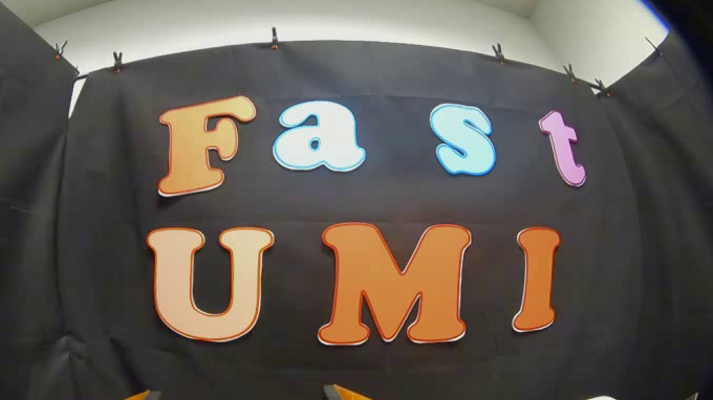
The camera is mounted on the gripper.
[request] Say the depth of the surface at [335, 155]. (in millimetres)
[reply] 841 mm
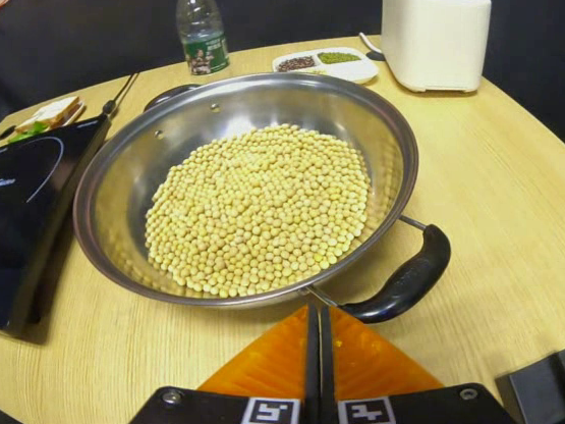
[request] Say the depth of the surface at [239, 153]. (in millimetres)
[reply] 297 mm
